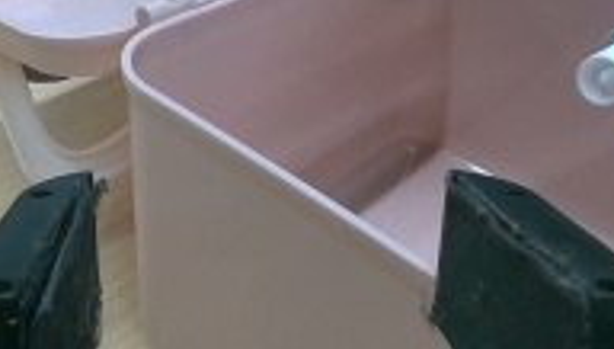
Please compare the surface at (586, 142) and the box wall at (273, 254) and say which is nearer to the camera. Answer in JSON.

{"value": "box wall at (273, 254)"}

